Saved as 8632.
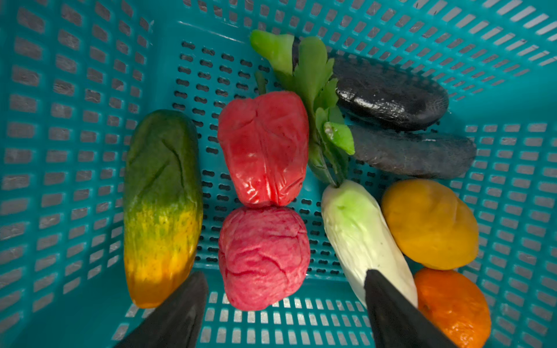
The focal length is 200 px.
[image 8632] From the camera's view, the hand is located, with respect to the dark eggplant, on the left.
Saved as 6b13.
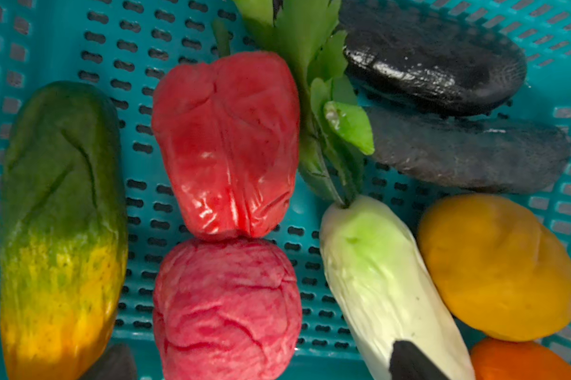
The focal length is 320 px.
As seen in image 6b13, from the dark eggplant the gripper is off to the left.
